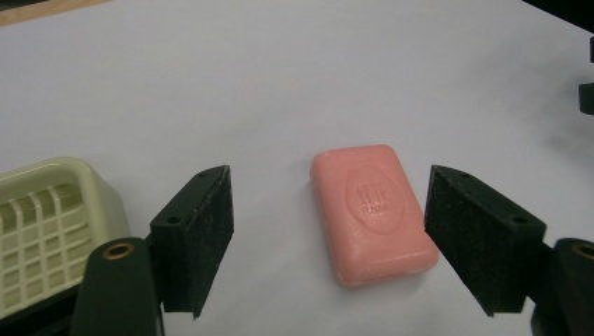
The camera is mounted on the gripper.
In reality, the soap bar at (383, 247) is 5.1 centimeters wide.
